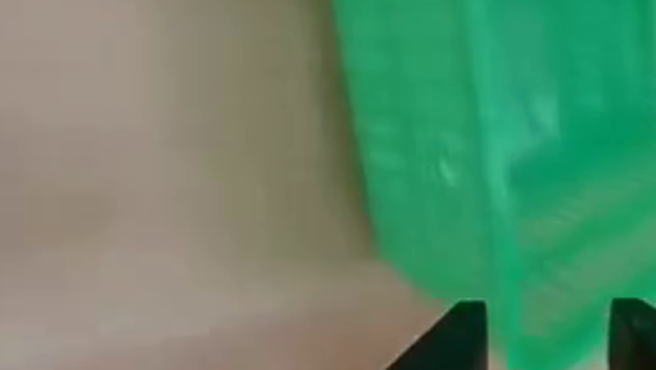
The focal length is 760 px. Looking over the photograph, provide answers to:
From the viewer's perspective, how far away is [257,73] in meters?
0.159

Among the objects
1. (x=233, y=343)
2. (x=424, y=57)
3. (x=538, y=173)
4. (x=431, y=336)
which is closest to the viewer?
(x=431, y=336)

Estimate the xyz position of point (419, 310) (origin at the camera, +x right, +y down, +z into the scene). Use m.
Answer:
(0.024, 0.032, 0.189)

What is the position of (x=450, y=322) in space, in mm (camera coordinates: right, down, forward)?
(16, 17, 93)

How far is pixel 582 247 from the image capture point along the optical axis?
0.178 metres

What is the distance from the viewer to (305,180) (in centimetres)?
16.7

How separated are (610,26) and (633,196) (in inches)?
2.12

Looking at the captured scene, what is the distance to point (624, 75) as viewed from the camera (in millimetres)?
221

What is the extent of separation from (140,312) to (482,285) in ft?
0.212

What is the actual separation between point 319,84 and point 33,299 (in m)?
0.069

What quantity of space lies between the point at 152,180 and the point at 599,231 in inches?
4.24

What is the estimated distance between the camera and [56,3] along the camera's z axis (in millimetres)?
138

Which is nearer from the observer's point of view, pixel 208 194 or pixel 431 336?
pixel 431 336

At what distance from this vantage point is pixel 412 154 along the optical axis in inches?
5.98

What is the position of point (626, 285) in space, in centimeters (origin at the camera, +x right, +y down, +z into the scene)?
(6.7, 2.3, 16.0)

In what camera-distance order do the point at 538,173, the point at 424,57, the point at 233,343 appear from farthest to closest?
the point at 538,173 > the point at 233,343 > the point at 424,57

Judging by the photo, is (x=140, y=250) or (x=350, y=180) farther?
(x=350, y=180)

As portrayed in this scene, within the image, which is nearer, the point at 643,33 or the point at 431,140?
the point at 431,140

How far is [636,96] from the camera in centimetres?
22.5

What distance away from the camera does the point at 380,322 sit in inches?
7.17

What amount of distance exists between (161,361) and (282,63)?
6.4cm

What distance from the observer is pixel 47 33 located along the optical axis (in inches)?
5.43

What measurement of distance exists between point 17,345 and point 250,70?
6.5 centimetres
